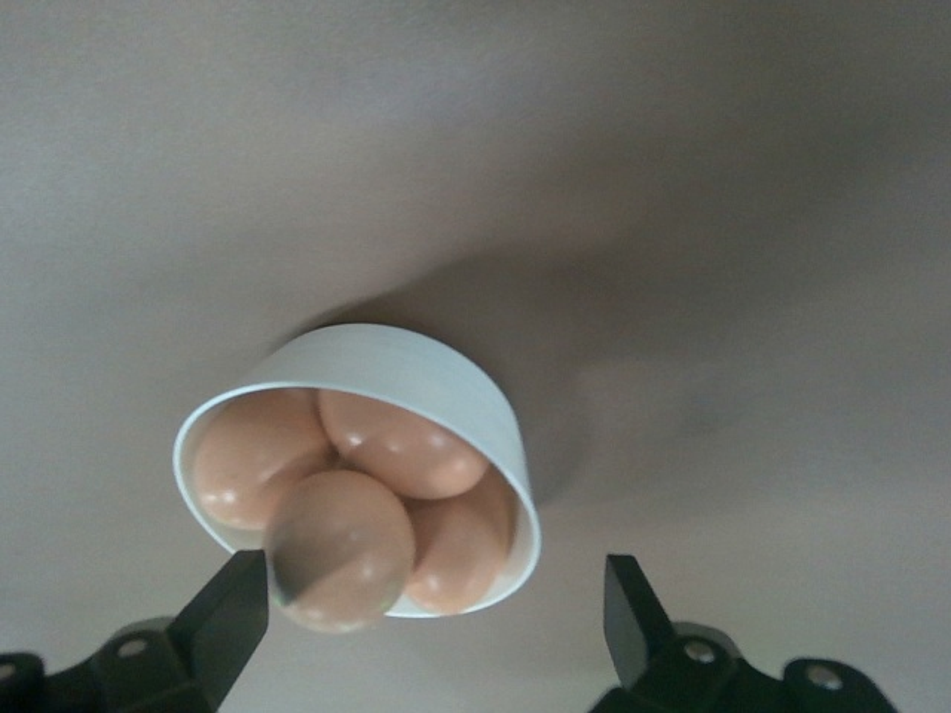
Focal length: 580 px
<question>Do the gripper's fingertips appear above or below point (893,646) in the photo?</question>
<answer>Above</answer>
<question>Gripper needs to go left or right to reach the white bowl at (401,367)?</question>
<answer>Left</answer>
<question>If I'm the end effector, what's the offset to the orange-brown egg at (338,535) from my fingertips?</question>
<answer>0.027 meters left, then 0.014 meters up, then 0.011 meters back</answer>
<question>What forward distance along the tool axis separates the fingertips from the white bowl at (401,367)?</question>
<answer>0.006 meters</answer>
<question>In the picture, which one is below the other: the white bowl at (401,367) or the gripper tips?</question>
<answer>The gripper tips</answer>
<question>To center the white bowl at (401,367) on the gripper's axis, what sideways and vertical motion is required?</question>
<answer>0.011 meters left, then 0.057 meters up</answer>
